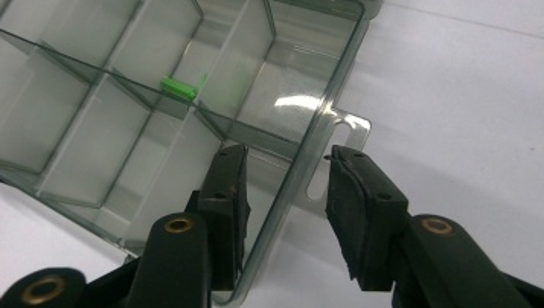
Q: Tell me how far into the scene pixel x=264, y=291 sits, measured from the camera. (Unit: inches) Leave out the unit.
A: 5.9
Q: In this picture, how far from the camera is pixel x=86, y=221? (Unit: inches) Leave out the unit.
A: 5.4
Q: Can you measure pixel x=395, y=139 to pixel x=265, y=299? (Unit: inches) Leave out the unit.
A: 3.8
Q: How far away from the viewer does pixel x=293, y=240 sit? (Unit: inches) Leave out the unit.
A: 6.1
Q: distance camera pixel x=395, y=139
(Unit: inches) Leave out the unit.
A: 6.3
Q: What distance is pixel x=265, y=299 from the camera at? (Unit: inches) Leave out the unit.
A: 5.9
